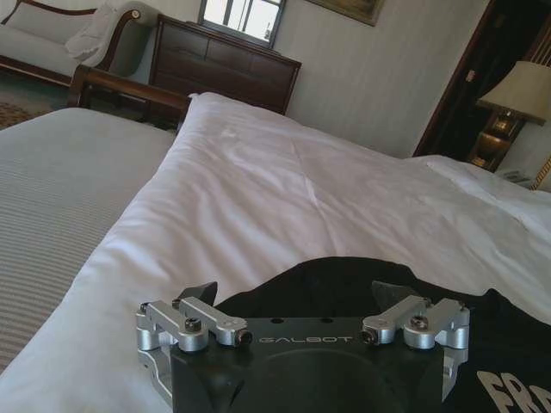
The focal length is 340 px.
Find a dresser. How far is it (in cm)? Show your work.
Pixel: (198, 59)
Opposite edges: (155, 49), (292, 88)
Apparent size = √((292 − 155)² + (88 − 49)²) = 142 px
Physical size ≈ 112.0 cm
Distance from the camera = focal length × physical size ÷ apparent size = 340 × 112.0 ÷ 142 = 268.2 cm
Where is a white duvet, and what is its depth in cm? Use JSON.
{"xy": [255, 194], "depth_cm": 61.9}
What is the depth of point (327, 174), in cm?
86.7
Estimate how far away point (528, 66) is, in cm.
214.2
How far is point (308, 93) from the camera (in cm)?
335.4
